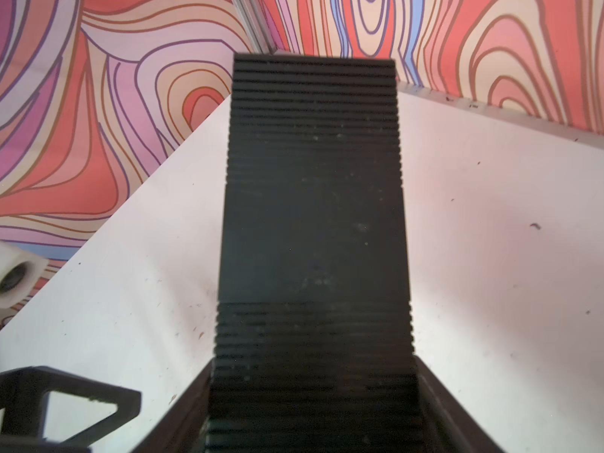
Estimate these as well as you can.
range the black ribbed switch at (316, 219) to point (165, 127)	0.55 meters
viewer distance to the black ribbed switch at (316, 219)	0.09 meters
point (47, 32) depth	0.37 meters
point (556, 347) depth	0.19 meters
